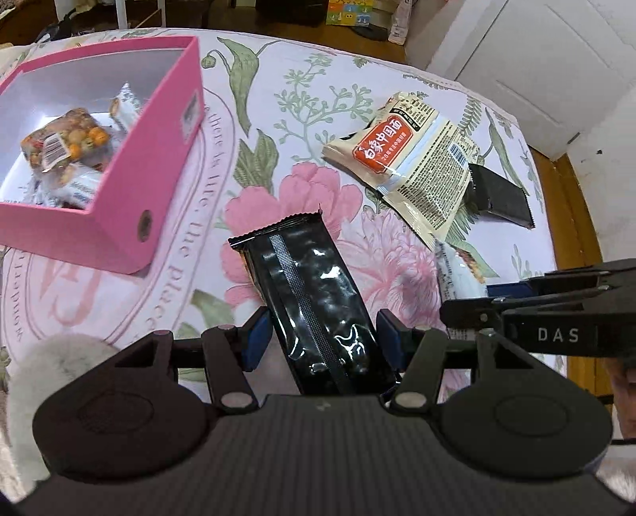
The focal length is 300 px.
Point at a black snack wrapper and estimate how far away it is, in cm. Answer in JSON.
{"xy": [325, 332], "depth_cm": 14.4}
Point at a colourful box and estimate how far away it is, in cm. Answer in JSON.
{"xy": [113, 235], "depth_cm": 15.5}
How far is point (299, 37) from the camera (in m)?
1.194
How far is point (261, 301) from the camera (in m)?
0.232
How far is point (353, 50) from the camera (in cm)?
124.1
